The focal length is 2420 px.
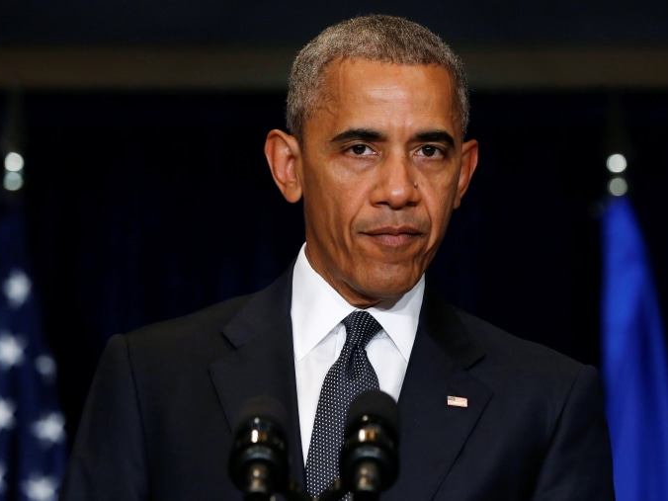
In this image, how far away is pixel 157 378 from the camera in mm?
3730

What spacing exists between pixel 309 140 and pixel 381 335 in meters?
0.33

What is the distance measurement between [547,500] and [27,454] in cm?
541

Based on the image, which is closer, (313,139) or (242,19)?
(313,139)

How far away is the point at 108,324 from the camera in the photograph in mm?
9106

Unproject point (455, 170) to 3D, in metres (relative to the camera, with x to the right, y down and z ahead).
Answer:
(0.18, -0.12, 3.69)

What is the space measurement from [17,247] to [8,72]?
26.1 inches

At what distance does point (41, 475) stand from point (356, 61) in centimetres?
536

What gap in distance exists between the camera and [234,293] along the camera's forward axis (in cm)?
911

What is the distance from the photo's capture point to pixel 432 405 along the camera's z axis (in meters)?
3.67

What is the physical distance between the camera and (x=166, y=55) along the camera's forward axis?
9199 millimetres

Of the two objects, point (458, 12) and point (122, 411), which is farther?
point (458, 12)

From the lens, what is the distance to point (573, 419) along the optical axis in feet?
12.2

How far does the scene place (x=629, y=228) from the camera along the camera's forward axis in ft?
28.8

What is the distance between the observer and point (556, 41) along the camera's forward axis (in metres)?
8.80

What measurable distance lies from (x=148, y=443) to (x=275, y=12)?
16.0 feet

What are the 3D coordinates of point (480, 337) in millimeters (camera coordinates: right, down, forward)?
(242, 143, 3979)

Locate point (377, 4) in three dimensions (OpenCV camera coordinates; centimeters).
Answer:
(14, -81, 795)

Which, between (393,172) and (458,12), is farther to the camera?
(458,12)

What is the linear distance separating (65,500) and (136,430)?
0.53 ft

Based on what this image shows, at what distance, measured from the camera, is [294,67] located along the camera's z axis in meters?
4.02
